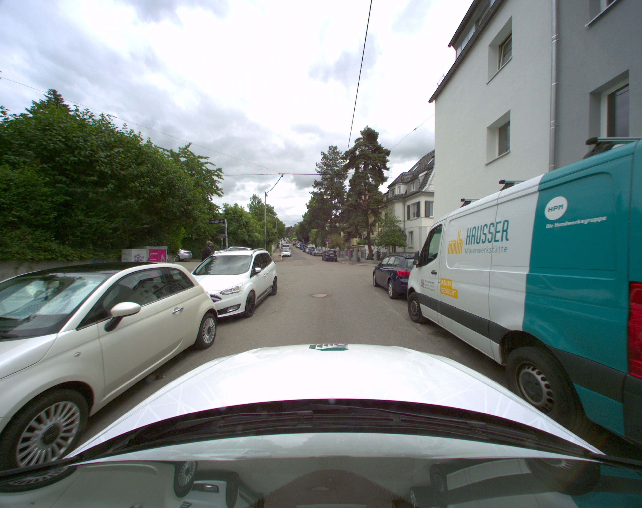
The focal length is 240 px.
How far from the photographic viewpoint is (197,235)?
81.6 ft

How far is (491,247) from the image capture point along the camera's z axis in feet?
9.22

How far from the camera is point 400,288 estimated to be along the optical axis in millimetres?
7429

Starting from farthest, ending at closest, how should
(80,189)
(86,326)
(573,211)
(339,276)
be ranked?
(339,276) > (80,189) > (86,326) > (573,211)

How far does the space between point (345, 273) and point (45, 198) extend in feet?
45.4

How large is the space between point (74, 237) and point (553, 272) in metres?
10.1

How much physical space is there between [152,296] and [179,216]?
7.02 meters

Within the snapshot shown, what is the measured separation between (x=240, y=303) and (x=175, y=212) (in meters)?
5.41

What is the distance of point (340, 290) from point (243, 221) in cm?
2090

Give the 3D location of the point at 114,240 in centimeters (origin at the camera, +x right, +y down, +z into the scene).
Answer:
(-666, -39, 756)

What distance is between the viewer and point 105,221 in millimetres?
6724

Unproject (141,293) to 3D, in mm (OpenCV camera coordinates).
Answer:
(-2509, 551, 3274)

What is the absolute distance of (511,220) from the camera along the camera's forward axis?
255 cm

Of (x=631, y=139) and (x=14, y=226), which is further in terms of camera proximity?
(x=14, y=226)

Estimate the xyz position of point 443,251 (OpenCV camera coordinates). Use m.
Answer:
(1.95, -0.02, 3.98)

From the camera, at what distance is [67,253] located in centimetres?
626

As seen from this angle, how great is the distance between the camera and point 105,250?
747 cm

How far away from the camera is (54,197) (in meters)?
6.16

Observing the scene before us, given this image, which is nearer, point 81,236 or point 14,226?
point 14,226

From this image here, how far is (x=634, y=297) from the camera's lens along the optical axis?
1.52m

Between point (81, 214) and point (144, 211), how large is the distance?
181cm

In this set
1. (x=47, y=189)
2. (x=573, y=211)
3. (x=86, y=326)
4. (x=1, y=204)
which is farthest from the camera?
(x=47, y=189)

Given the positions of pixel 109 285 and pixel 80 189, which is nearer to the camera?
pixel 109 285
